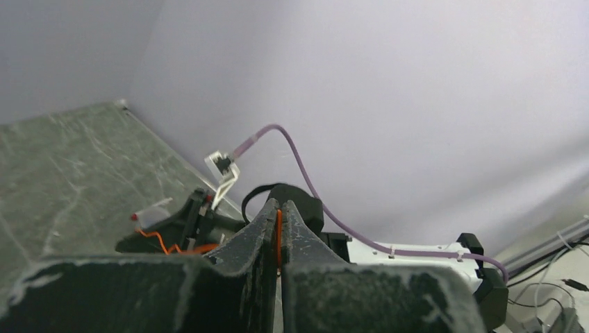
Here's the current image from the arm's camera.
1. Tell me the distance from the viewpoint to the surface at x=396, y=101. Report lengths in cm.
Around 63.9cm
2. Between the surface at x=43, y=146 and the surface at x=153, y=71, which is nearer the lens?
The surface at x=43, y=146
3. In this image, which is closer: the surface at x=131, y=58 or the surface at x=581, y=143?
The surface at x=581, y=143
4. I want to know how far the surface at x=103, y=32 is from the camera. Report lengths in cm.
Around 63.3cm
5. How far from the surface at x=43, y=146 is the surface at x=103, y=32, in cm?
Around 26.8cm
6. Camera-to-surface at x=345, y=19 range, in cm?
Around 60.7cm
